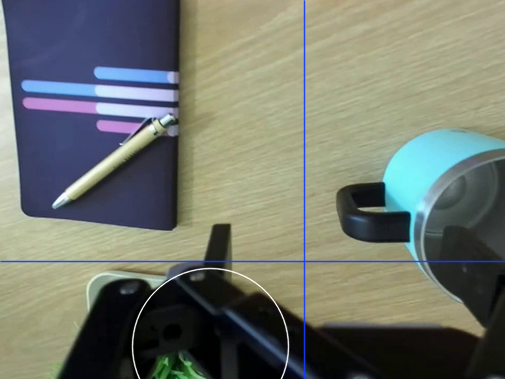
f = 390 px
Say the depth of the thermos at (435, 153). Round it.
around 23cm
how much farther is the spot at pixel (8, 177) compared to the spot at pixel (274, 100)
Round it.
around 5cm
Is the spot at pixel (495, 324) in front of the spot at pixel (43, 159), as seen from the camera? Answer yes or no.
yes
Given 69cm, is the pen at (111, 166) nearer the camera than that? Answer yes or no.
yes
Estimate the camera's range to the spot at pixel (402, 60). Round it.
around 28cm
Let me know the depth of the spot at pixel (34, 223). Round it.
around 36cm
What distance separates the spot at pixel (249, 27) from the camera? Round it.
around 29cm
